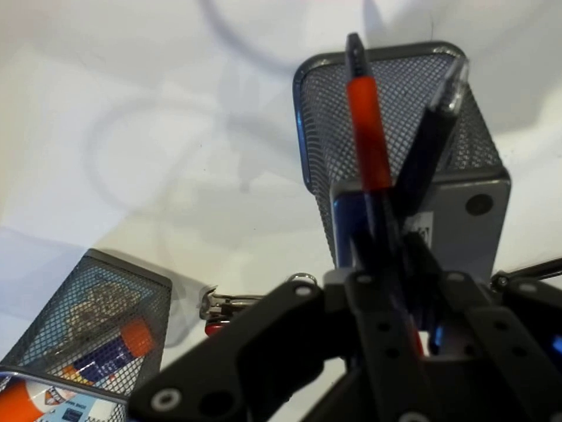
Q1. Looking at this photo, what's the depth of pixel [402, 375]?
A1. roughly 7.9 centimeters

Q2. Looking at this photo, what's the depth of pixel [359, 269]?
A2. roughly 13.6 centimeters

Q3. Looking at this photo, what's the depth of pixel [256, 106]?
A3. roughly 25.3 centimeters

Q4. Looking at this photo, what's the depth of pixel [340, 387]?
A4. roughly 8.8 centimeters

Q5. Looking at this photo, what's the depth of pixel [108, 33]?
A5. roughly 23.0 centimeters

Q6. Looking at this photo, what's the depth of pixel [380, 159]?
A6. roughly 14.6 centimeters

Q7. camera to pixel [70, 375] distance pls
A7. roughly 26.6 centimeters

